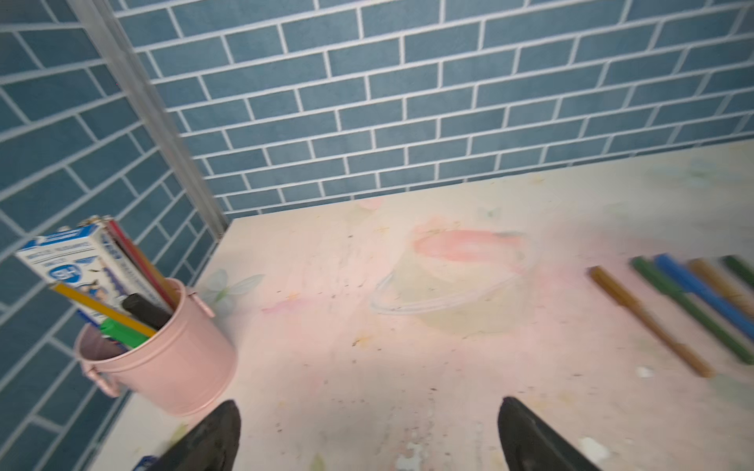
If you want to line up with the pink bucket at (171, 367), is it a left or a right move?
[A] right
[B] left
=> B
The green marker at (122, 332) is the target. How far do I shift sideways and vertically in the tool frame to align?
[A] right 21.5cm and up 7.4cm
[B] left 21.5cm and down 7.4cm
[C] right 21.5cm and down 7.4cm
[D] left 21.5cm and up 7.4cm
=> B
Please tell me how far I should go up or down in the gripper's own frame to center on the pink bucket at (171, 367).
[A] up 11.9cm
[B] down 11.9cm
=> B
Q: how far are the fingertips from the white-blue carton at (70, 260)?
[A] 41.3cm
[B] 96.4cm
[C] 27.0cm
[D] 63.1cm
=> C
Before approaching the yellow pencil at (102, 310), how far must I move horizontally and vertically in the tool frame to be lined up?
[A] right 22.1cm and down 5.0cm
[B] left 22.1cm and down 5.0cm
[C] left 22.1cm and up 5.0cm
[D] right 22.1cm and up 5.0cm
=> B
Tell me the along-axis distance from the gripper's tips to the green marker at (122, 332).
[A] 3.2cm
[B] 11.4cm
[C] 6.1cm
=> B
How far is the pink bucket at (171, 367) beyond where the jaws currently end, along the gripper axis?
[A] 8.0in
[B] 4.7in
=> B
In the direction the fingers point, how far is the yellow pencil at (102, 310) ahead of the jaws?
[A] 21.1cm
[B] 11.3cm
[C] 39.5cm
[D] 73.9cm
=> B
